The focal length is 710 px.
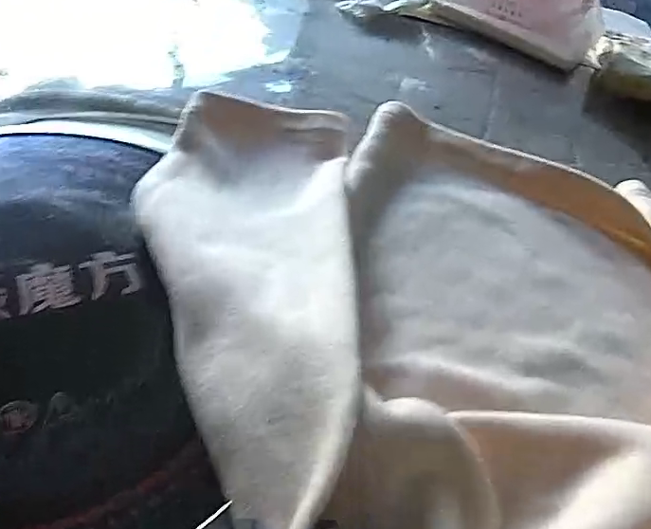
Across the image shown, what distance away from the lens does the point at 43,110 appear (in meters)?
0.325

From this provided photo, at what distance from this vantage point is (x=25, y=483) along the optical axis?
176 mm

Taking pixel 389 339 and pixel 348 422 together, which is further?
pixel 389 339

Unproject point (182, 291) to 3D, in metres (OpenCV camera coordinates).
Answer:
(-0.048, 0.009, 0.232)

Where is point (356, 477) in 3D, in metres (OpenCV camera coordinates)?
(0.008, 0.050, 0.162)

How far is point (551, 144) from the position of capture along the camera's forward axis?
396 millimetres

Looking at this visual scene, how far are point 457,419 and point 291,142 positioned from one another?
162 millimetres

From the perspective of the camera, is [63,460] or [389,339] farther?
[389,339]

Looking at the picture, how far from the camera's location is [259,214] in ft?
0.868

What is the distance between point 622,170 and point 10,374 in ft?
1.142

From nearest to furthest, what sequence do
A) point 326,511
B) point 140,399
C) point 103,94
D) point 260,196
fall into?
point 326,511, point 140,399, point 260,196, point 103,94

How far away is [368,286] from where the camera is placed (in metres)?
0.253

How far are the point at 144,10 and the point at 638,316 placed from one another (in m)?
0.357

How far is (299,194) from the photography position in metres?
0.276

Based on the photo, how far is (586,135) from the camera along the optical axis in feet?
1.378

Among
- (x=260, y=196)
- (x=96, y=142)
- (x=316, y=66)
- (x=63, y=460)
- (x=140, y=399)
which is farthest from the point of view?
(x=316, y=66)

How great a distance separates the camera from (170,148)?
295mm

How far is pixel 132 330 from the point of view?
22.8 centimetres

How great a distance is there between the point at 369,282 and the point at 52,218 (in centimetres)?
12.6

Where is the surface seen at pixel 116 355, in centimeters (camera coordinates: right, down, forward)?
(-6.7, 2.8, 21.8)

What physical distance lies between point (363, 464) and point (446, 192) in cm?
17.5

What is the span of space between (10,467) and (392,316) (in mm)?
135

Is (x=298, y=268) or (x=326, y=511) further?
(x=298, y=268)
